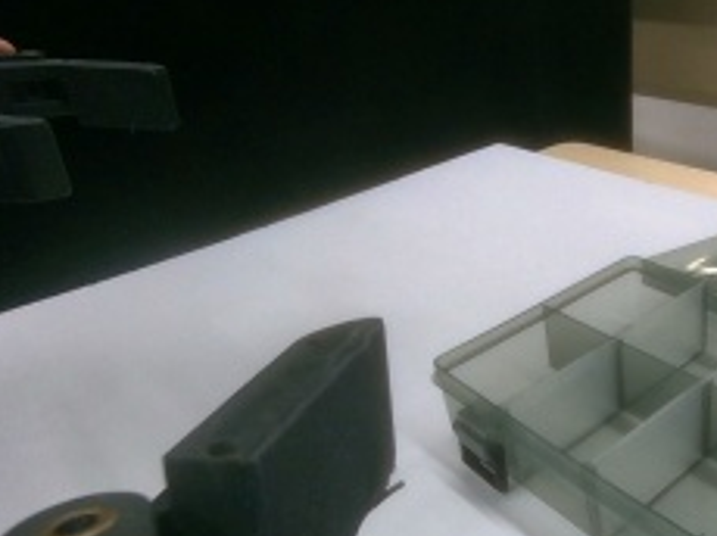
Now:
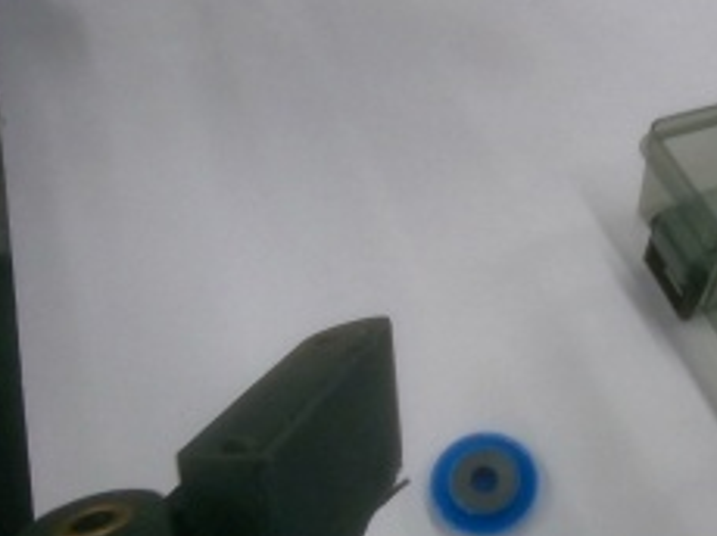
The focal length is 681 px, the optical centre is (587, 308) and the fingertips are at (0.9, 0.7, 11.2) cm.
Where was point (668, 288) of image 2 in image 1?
[485, 473]
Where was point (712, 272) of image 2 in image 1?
[505, 444]
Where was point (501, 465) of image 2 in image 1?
out of view
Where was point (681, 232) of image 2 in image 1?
[473, 423]
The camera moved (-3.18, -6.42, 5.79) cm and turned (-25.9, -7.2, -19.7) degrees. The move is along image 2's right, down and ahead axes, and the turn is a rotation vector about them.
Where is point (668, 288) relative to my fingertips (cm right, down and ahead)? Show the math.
Same point in image 1: (485, 473)
Lens distortion: small
Corrected for the turn = (485, 473) rotated by (25.9, 7.2, 19.7) degrees = (575, 136)
Disparity in y = 136 - 288 = -152 px
Pixels from centre = 136 - 308 = -172 px
Depth = (focal length * move down - pixels from centre * move ahead) / disparity = (681 * (-6.42) - (-172) * 5.79) / (-152) = (-4372.02 - (-995.88)) / (-152) = -3376.14 / (-152) = 22.2 cm
Right of the camera = (x - centre x) * depth / focal length = (668 - 587) * 22.2 / 681 = 2.6 cm
Down from the camera = (y - centre y) * depth / focal length = (288 - 308) * 22.2 / 681 = -0.7 cm
From the fingertips = (right, down, depth) - fingertips = (2.6, -0.7, 22.2) - (0.9, 0.7, 11.2) = (1.7, -1.4, 11.0) cm
Between the fingers? no
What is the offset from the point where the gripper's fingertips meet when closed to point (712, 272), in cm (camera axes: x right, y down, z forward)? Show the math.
Same point in image 1: (505, 444)
Lens distortion: small
Corrected for the turn = (505, 444) rotated by (25.9, 7.2, 19.7) degrees = (602, 115)
Disparity in y = 115 - 272 = -157 px
Pixels from centre = 115 - 308 = -193 px
Depth = (focal length * move down - pixels from centre * move ahead) / disparity = (681 * (-6.42) - (-193) * 5.79) / (-157) = (-4372.02 - (-1117.47)) / (-157) = -3254.55 / (-157) = 20.7 cm
Right of the camera = (x - centre x) * depth / focal length = (712 - 587) * 20.7 / 681 = 3.8 cm
Down from the camera = (y - centre y) * depth / focal length = (272 - 308) * 20.7 / 681 = -1.1 cm
From the fingertips = (right, down, depth) - fingertips = (3.8, -1.1, 20.7) - (0.9, 0.7, 11.2) = (2.9, -1.8, 9.5) cm
Between the fingers? no
